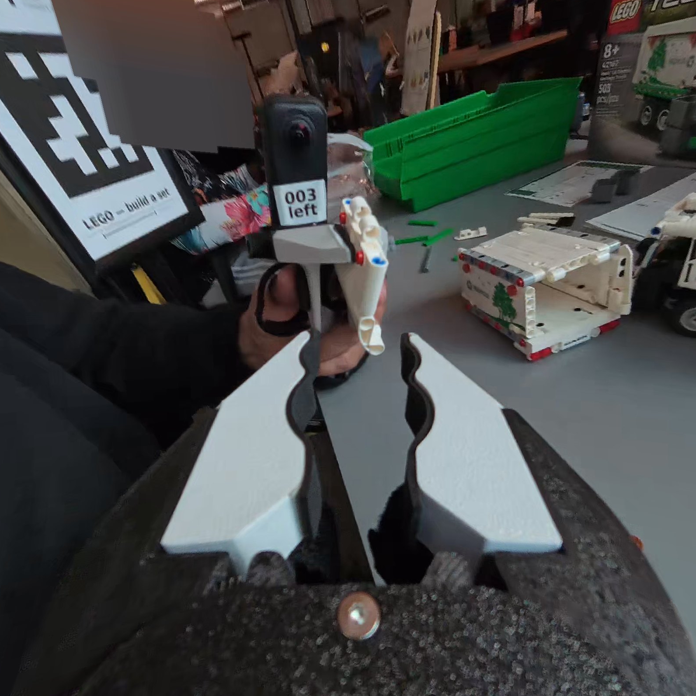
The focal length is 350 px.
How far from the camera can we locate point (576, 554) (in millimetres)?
56

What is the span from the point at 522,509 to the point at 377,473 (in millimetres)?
163

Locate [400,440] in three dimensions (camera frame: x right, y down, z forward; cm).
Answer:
(3.7, 6.4, 23.4)

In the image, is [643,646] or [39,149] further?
[39,149]

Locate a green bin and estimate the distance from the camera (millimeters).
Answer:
[467, 152], 534 millimeters

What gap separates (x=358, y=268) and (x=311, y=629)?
0.123 m

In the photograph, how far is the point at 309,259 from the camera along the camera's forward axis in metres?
0.169

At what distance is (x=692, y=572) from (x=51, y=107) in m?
0.684

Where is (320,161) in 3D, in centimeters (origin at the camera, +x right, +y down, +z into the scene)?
(-1.8, -13.5, 26.9)

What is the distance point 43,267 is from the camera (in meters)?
2.286

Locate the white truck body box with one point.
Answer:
[544,284]

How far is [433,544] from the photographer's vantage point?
0.225 feet

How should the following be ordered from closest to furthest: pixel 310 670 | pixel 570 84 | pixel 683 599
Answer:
1. pixel 310 670
2. pixel 683 599
3. pixel 570 84

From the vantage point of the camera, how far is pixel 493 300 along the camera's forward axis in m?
0.278

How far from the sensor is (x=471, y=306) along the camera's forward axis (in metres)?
0.318

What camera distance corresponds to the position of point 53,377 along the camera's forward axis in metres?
0.286

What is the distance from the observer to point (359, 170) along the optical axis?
1.973 ft

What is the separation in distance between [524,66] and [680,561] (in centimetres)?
409.2

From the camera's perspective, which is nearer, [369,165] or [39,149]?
[39,149]
